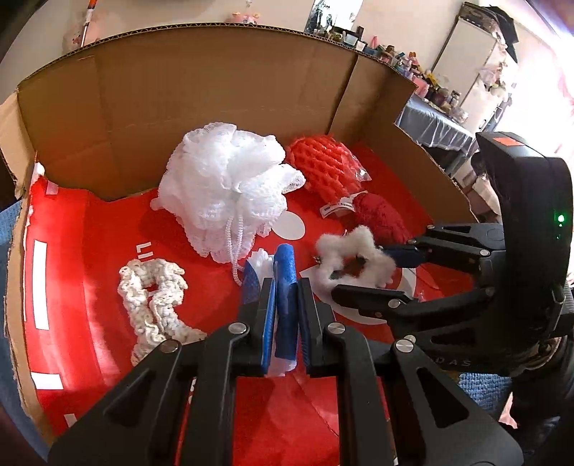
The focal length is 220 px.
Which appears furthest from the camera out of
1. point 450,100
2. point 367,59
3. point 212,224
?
point 450,100

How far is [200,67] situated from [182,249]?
5.12 inches

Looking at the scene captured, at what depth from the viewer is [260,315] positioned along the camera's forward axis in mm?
86

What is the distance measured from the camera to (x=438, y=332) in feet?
0.262

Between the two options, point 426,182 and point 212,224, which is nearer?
point 212,224

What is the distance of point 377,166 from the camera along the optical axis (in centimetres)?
25.4

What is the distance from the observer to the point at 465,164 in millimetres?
1902

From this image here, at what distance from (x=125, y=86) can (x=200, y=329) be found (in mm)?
165

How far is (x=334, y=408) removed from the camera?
4.25 inches

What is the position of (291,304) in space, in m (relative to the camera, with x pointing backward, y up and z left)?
(-0.110, -0.039, -0.003)

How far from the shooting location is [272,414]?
0.328 ft

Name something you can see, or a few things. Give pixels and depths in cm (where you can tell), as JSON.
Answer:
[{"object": "orange-red foam net", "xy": [323, 169]}, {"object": "blue blanket", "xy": [481, 387]}, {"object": "white mesh bath pouf", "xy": [226, 186]}, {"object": "cream crocheted scrunchie", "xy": [154, 298], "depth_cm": 10.2}, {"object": "cardboard box", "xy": [215, 90], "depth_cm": 13.3}, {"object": "fluffy white star-shaped hair clip", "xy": [353, 258], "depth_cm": 16.6}]

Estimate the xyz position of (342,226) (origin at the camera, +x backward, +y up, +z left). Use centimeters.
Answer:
(-20.6, 0.3, -5.4)

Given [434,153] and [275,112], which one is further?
[434,153]

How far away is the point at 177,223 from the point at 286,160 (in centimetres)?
11.0

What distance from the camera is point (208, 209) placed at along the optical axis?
124mm

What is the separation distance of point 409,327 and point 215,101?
195 millimetres

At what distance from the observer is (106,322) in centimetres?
9.5
